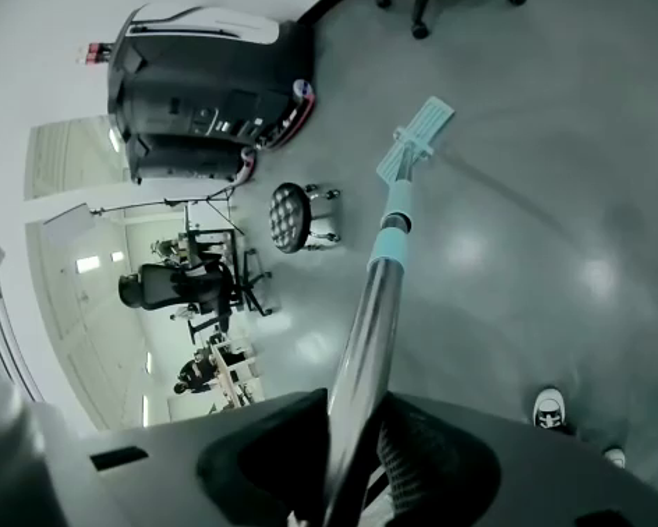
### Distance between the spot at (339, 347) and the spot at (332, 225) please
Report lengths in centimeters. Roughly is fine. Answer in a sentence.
The spot at (339, 347) and the spot at (332, 225) sit about 71 cm from each other.

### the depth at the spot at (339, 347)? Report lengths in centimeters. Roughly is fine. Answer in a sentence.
The depth of the spot at (339, 347) is 119 cm.

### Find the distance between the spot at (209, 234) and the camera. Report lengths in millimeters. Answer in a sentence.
From the lens, the spot at (209, 234) is about 2472 mm away.

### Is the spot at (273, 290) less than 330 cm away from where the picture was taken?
Yes

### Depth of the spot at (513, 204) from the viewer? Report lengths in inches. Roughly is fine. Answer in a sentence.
From the viewpoint of this photo, the spot at (513, 204) is 19 in away.

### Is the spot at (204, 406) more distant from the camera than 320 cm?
Yes

